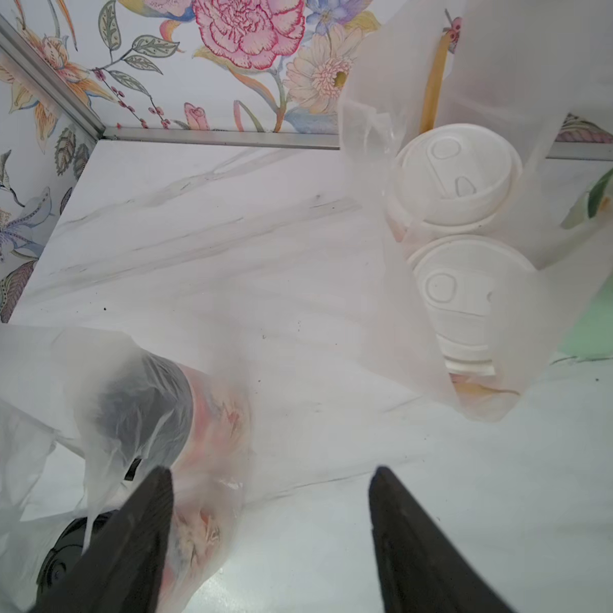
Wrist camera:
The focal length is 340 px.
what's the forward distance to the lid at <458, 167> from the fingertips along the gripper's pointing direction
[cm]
18.6

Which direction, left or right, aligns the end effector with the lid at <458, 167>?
right

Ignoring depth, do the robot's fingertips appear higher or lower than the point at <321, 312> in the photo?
lower

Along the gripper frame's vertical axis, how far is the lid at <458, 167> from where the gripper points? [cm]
up by 5.5

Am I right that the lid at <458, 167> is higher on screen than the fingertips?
yes

